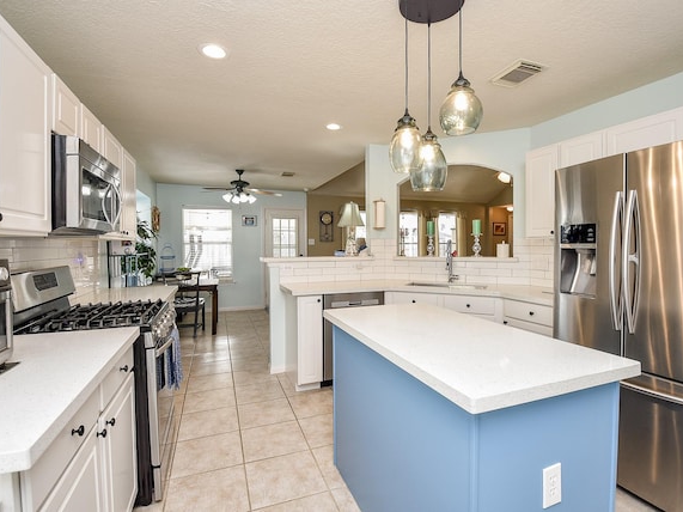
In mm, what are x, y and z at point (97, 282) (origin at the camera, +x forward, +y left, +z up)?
(3259, 2127, -235)

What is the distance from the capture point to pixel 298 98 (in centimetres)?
289

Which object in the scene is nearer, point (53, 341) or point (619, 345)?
point (53, 341)

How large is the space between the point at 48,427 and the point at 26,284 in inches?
57.5

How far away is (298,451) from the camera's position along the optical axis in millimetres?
2308

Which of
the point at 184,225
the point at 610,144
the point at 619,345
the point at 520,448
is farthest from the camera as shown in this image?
the point at 184,225

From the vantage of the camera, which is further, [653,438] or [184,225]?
[184,225]

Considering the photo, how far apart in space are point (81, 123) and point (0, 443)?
72.9 inches

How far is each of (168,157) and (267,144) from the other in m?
1.54

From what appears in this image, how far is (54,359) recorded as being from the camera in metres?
1.33

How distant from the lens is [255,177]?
20.8 ft

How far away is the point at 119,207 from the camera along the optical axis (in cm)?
242

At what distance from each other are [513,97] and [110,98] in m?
3.15

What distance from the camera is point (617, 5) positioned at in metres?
1.75

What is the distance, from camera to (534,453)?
1.07 metres

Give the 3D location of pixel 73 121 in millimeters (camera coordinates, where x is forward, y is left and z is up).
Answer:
(1954, 1398, 704)

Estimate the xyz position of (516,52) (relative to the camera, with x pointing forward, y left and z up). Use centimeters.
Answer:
(217, -105, 122)

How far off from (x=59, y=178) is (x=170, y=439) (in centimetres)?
173

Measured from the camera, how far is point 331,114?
3.23 meters

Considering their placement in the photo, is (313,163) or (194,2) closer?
(194,2)

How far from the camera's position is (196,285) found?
16.8 feet

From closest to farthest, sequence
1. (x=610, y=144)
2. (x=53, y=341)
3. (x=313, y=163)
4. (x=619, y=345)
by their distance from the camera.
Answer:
(x=53, y=341) < (x=619, y=345) < (x=610, y=144) < (x=313, y=163)

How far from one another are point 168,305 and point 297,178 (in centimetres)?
426
